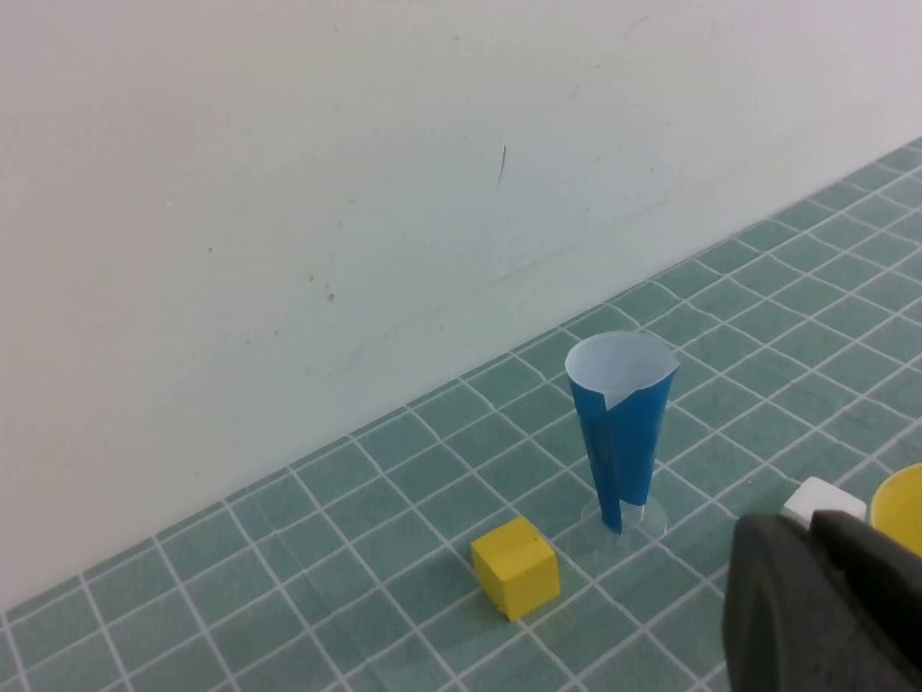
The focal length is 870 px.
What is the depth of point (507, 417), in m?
0.66
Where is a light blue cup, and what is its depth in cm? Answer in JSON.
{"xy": [620, 371], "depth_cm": 48.8}
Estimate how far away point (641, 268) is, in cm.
78.8
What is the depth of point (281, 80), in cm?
51.7
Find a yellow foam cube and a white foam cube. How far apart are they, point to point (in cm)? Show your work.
Yellow foam cube: at (513, 561), depth ≈ 49.5 cm
White foam cube: at (814, 496), depth ≈ 51.8 cm
Difference across the image ≈ 18.1 cm
Depth difference = 51.8 - 49.5 = 2.3 cm
Total distance = √(difference across the image² + depth difference²) = √(18.1² + 2.3²) = 18.2 cm
